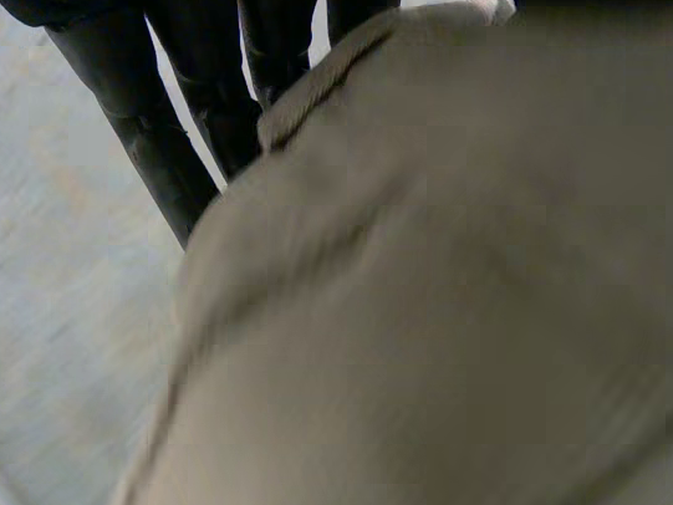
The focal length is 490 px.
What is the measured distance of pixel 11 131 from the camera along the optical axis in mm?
529

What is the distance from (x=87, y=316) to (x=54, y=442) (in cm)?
12.4

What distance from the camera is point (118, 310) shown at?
1.631ft

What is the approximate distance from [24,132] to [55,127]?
3.2 cm

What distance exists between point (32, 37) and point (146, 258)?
0.28 metres

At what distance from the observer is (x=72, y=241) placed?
1.669 ft

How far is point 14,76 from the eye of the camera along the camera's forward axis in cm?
54.0

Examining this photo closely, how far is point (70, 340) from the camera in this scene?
490 mm

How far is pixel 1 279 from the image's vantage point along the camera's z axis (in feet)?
1.64

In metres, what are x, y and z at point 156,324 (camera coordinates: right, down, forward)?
(-0.182, 0.073, 0.496)

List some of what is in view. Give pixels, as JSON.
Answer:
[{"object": "beige cloth", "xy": [447, 316]}]

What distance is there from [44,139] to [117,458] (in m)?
0.34

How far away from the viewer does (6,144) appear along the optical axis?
0.53 metres

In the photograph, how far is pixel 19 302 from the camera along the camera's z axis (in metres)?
0.49

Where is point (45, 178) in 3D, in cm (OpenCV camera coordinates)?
(-30.6, -7.8, 52.0)
